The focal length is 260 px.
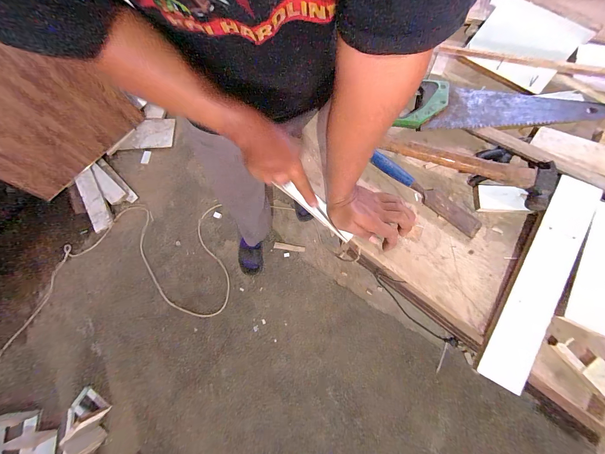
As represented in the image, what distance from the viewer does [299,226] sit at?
1259 millimetres

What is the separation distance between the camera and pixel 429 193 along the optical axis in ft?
1.626

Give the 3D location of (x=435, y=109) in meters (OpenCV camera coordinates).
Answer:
(0.267, -0.237, 0.515)

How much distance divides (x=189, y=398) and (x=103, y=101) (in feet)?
4.666

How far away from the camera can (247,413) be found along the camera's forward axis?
1.040 meters

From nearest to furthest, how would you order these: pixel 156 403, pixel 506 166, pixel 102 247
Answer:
pixel 506 166, pixel 156 403, pixel 102 247

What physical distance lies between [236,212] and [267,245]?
0.236m

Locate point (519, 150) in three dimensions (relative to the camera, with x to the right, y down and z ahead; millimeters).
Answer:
(411, -145, 483)

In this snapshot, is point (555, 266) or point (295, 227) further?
point (295, 227)

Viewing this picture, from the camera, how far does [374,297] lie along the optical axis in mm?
1150

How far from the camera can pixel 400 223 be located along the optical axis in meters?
0.466

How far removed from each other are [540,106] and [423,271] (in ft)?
1.330

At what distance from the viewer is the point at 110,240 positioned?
125.1 cm

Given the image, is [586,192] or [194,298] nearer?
[586,192]

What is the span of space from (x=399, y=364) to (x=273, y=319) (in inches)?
22.13

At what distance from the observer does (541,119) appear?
19.58 inches

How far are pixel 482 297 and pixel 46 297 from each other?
1705 mm

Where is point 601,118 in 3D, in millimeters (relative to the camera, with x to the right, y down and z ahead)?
(575, -209, 491)

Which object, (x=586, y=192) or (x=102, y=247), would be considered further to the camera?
(x=102, y=247)

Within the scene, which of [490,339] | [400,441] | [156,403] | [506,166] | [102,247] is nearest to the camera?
[490,339]

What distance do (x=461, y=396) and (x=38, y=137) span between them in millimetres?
1992

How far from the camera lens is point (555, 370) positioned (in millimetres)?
402

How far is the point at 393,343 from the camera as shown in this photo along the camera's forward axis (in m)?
1.097
